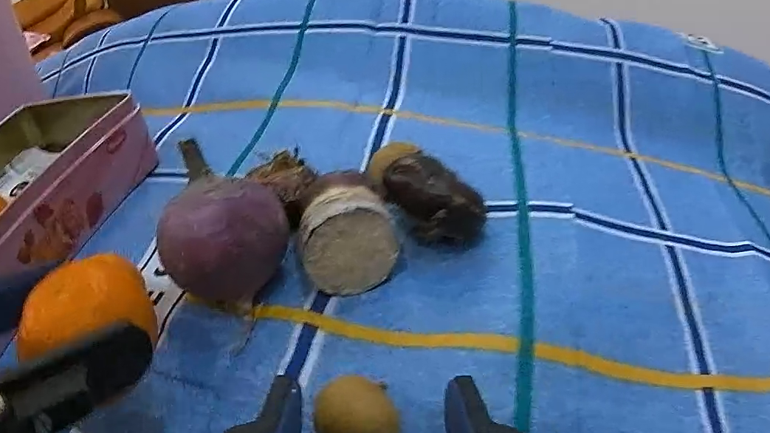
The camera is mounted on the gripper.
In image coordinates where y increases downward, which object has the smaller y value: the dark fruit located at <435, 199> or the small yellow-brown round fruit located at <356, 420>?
the dark fruit

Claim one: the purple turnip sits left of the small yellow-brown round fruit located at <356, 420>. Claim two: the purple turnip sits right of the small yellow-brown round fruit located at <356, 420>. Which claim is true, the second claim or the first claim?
the first claim

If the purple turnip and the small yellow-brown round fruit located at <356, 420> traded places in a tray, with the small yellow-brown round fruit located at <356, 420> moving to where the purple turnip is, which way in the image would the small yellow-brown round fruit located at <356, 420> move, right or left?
left

